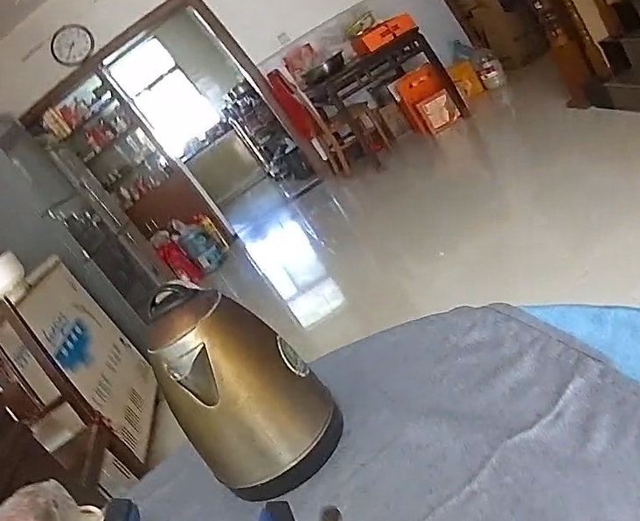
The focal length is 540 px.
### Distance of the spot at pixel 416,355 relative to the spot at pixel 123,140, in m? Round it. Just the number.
4.1

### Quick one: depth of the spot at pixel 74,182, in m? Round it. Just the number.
3.3

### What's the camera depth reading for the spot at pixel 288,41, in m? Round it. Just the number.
4.1

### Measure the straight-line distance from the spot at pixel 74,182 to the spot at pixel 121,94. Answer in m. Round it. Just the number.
1.2

